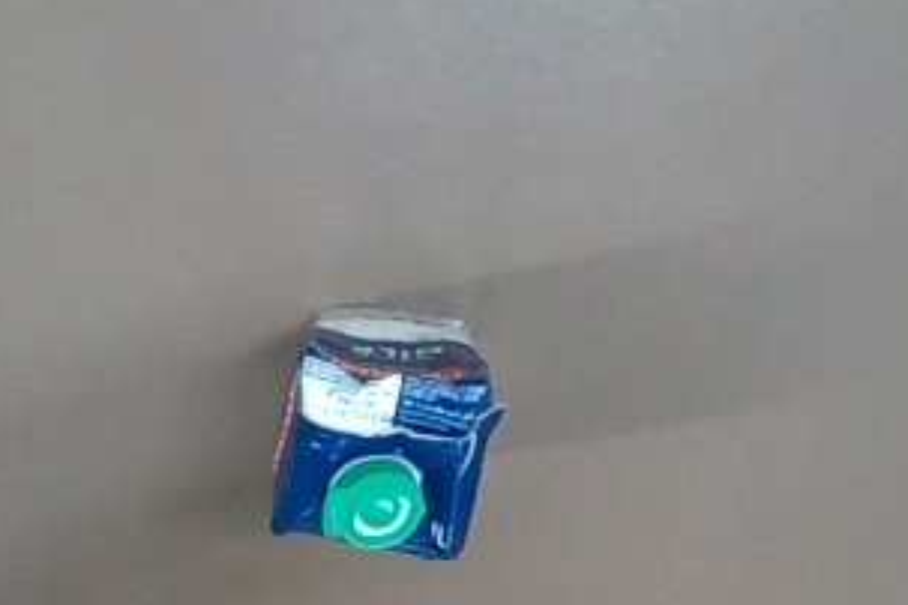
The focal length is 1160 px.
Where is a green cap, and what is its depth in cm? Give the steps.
Position in the image: (373, 504)
Edge pixels: (325, 503), (424, 503)
Span in pixels = 424 − 325 = 99 px
Actual span ≈ 3.4 cm
Depth = focal length × actual span ÷ span in pixels = 1160 × 3.4 ÷ 99 = 39.8 cm
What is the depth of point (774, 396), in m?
0.588
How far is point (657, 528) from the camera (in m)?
0.603
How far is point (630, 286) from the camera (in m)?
0.576
